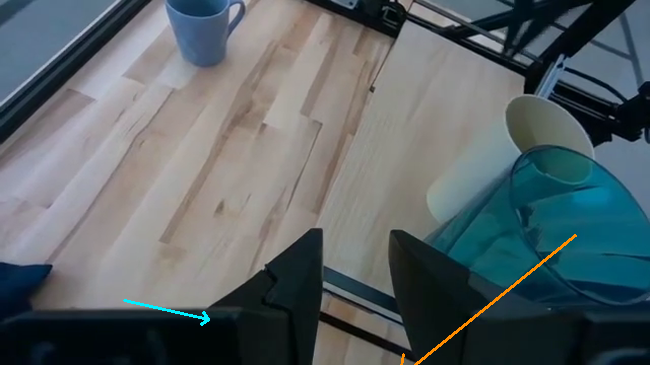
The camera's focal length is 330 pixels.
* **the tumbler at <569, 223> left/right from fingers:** 5.7 inches right.
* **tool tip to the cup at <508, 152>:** 6.9 inches.
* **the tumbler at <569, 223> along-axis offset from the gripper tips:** 3.6 inches.
